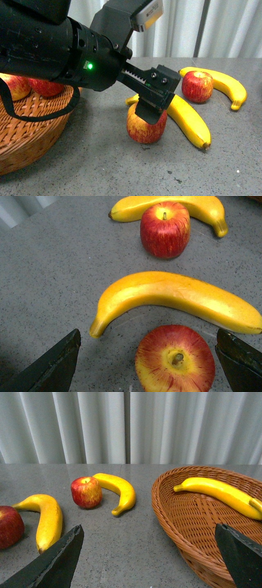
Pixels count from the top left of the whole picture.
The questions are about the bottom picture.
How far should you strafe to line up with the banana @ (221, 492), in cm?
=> Approximately 19.7 centimeters to the right.
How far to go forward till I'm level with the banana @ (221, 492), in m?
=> That'd be 0.245 meters.
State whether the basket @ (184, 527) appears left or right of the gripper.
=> My answer: right.
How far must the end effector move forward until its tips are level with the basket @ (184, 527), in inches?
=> Around 6.2 inches to go.
